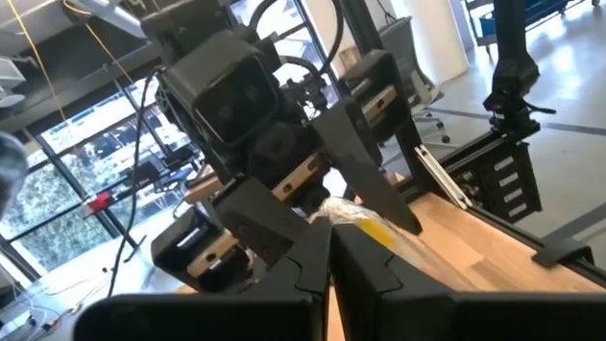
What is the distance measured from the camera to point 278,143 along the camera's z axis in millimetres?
187

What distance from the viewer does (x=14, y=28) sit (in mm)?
3496

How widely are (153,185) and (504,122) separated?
4188mm

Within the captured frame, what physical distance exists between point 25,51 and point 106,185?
6.269ft

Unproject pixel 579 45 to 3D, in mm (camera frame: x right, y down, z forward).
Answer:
(2892, -1306, 3228)

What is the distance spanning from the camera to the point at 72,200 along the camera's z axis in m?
4.313

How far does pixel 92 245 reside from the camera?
444.9 cm

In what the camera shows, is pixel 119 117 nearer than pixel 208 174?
No

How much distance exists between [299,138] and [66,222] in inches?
212.02

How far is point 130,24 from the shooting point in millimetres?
3252

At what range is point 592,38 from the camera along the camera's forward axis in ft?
10.502

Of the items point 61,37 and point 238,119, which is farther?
point 61,37

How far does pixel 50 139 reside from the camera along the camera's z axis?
163.05 inches

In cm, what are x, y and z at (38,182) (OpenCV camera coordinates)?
(-362.1, 17.1, 422.1)

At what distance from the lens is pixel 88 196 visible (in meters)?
4.250

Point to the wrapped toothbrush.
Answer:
(354,219)

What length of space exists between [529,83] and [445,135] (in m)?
2.274
